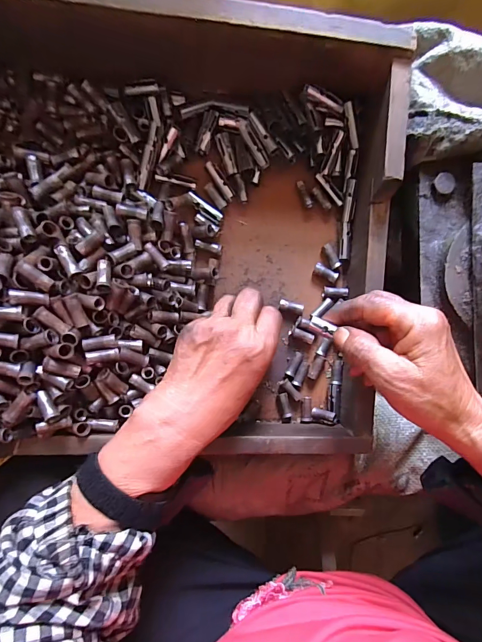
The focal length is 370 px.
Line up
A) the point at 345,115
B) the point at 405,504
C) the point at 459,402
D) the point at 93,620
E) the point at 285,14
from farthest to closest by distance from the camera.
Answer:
the point at 405,504 → the point at 345,115 → the point at 285,14 → the point at 93,620 → the point at 459,402

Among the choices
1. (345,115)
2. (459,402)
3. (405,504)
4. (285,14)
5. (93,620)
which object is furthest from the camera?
(405,504)

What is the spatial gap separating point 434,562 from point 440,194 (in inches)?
16.32

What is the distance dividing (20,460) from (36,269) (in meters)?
0.181

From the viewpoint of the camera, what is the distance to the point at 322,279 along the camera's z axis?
0.369 metres

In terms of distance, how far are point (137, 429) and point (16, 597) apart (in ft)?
0.436

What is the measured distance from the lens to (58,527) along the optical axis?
0.851 ft

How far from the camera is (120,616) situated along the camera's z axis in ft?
0.874

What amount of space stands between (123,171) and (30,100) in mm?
91

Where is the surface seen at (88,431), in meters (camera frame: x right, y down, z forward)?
(-0.125, 0.094, 0.312)

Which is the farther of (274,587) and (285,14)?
(274,587)

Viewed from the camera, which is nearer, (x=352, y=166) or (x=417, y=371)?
(x=417, y=371)

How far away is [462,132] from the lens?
0.312m

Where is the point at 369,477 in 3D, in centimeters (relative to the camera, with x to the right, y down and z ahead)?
(12.8, 15.7, 33.7)

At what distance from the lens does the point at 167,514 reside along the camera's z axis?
30.5 cm

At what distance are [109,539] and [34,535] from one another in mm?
52

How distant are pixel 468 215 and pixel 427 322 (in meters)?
0.156

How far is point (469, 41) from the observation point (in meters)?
0.319

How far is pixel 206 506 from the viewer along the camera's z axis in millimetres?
359

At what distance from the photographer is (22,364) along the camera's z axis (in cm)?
29.3

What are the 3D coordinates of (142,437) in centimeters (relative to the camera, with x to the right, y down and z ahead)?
(-7.1, 8.8, 27.3)

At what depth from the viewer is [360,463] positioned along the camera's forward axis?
0.344 meters

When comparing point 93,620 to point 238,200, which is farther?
point 238,200
